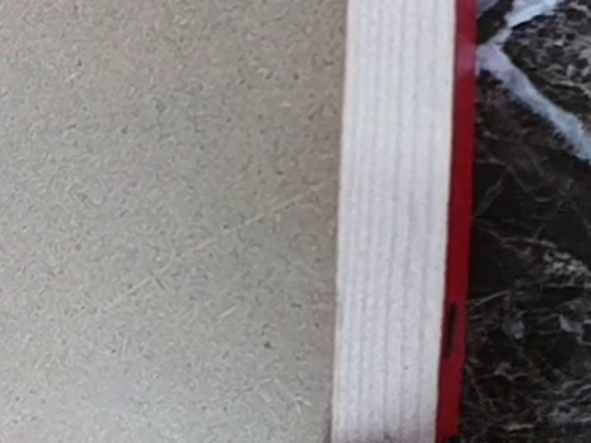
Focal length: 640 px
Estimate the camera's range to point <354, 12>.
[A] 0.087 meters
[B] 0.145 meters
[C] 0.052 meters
[A] 0.087 meters
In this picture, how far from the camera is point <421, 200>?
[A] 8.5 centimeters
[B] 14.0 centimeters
[A] 8.5 centimeters
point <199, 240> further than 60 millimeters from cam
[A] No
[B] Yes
[B] Yes
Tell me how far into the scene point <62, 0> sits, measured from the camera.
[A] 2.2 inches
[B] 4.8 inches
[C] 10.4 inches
[B] 4.8 inches
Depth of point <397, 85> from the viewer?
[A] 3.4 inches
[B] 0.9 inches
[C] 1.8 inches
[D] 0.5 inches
[A] 3.4 inches
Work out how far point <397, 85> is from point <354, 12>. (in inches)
0.5 inches.
